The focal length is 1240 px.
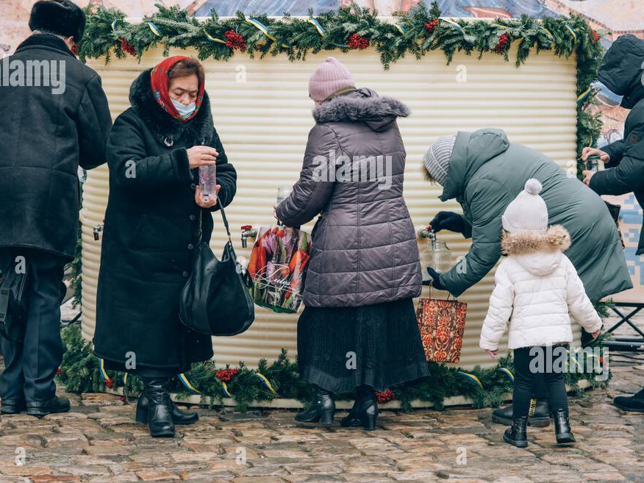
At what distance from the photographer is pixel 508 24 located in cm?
754

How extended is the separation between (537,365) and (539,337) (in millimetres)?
213

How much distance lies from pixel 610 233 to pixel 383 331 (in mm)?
1433

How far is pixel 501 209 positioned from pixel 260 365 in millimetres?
1768

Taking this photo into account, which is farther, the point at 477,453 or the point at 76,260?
the point at 76,260

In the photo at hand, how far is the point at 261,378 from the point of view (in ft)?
24.5

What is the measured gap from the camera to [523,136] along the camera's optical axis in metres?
7.80

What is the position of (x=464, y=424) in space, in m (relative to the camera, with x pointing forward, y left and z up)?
(7.16, -0.82, -1.05)

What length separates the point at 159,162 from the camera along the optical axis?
642 cm

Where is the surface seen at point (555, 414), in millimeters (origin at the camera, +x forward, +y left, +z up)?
(6615, -1244, -925)

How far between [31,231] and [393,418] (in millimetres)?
2342

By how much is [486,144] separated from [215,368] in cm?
213

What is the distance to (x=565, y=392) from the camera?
674 cm

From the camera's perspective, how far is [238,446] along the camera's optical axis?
6555 mm

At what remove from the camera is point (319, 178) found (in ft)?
22.1

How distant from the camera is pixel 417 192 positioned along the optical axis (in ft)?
24.9

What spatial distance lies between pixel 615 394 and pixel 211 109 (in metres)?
3.17

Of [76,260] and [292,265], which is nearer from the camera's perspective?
[292,265]

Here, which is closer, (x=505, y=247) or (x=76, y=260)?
(x=505, y=247)

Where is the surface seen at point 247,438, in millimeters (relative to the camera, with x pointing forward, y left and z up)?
(6753, 403, -1064)

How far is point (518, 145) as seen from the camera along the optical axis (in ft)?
23.4
